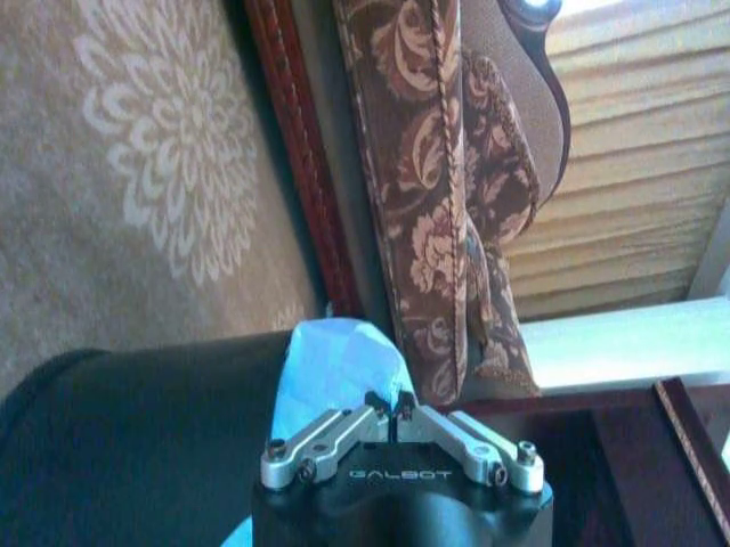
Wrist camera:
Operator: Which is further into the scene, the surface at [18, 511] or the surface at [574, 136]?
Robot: The surface at [574, 136].
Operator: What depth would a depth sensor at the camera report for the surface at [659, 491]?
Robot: Approximately 0.611 m.
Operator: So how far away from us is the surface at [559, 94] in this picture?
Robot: Approximately 1.728 m.
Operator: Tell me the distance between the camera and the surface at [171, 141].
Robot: Approximately 0.578 m.
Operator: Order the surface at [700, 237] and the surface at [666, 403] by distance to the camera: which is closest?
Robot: The surface at [666, 403].
